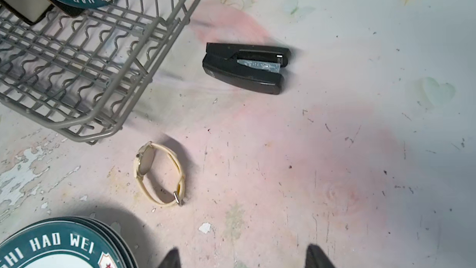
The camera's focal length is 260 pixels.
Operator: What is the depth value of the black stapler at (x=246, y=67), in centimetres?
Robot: 30.8
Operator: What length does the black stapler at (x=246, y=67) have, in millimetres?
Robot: 93
